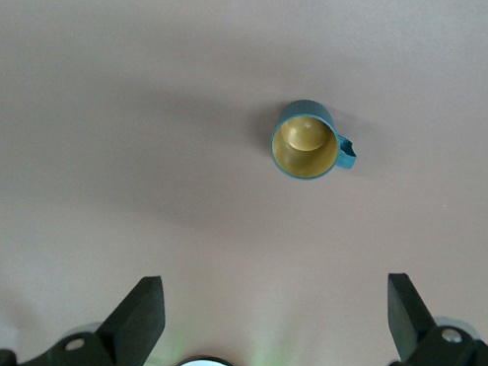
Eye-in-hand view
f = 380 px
Operator check: the cup near (309,146) left or right of TCP?
Answer: right
Teleop check: in the wrist view, should I jog up or down to line up with the cup near (309,146), and how far? Give it in centimetres. A rough figure will do.
Answer: up: 1 centimeter
Distance the end effector must still advance to draw even with the cup near (309,146)? Give it in centimetres. A rough figure will do.
Answer: 38 centimeters
